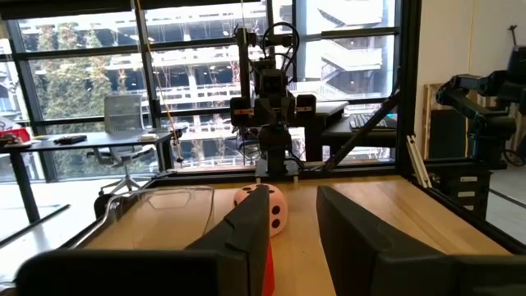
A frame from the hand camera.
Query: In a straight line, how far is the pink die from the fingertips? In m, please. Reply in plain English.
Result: Looks like 0.345 m.
